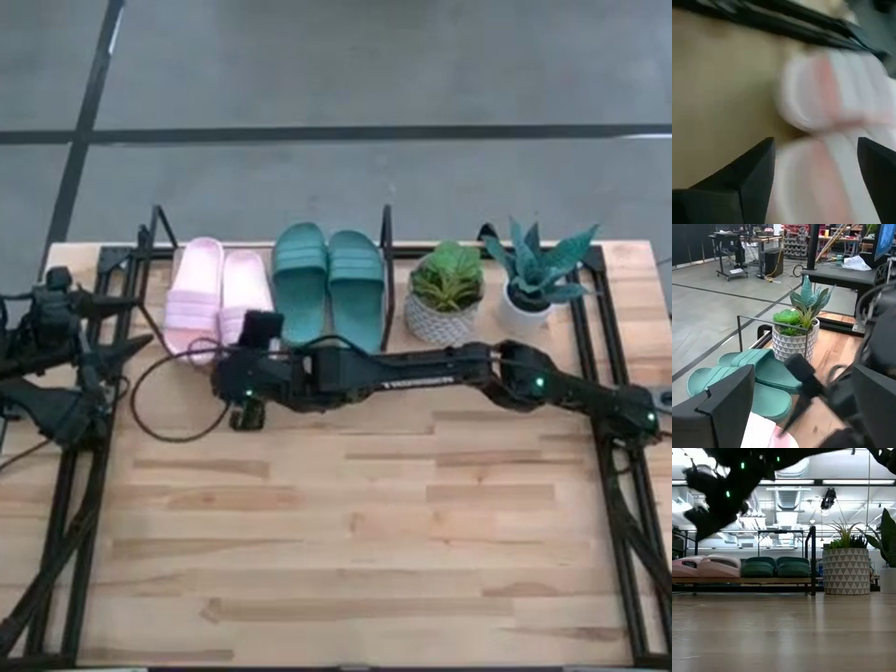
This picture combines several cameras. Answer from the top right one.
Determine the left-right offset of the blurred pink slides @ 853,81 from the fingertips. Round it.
Approximately 4 cm right.

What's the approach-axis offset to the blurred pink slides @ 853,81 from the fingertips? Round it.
Roughly 11 cm.

